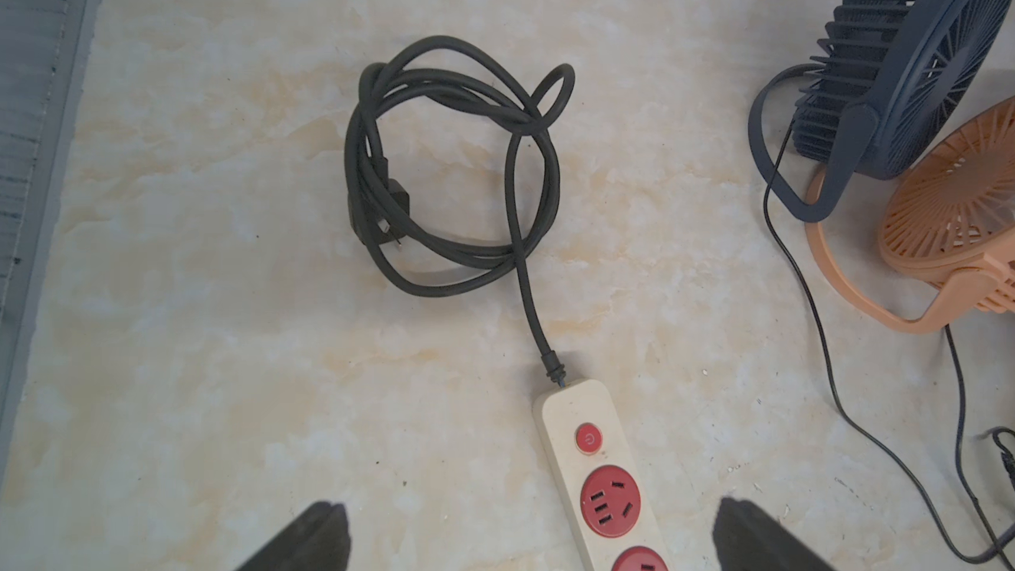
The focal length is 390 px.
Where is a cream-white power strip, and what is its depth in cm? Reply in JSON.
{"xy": [618, 535], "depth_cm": 22.5}
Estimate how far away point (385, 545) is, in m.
0.23
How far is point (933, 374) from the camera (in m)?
0.32
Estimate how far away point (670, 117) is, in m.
0.33
